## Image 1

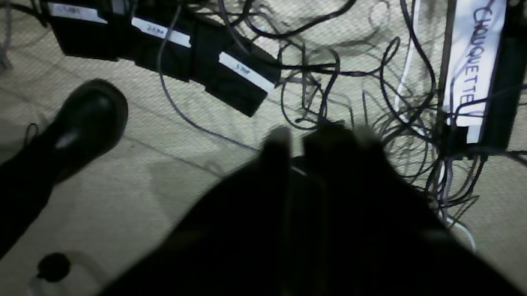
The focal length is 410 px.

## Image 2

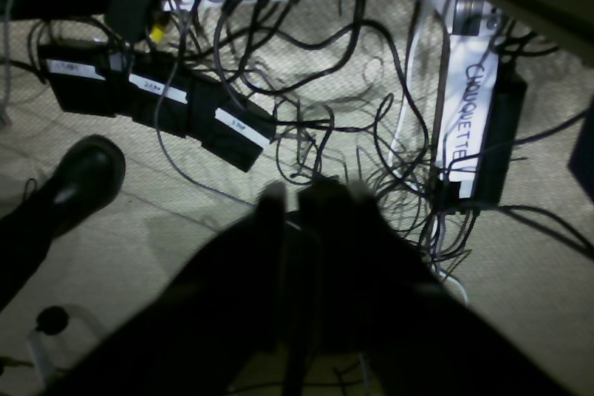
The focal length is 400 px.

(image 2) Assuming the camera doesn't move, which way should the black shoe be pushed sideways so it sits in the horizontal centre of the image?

right

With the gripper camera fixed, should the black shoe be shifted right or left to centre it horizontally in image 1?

right

